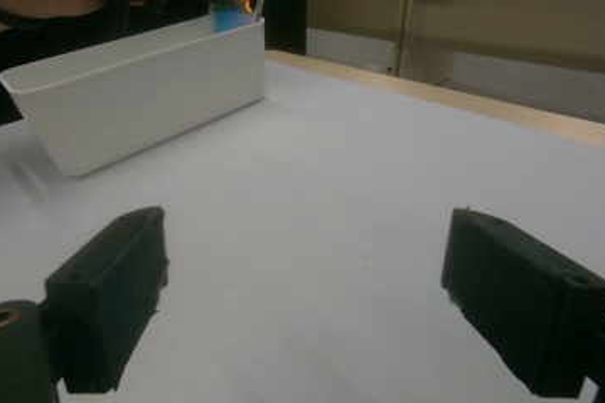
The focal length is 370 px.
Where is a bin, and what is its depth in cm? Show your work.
Location: (142, 93)
Opposite edges: (31, 126), (263, 63)
Size in the image = sqrt((263 - 31)**2 + (126 - 63)**2) = 240 px
Real size ~ 25.3 cm
Depth = focal length * real size / size in the image = 370 * 25.3 / 240 = 39.0 cm
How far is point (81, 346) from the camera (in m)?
0.065
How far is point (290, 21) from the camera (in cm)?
122.0
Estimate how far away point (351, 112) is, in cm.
42.7
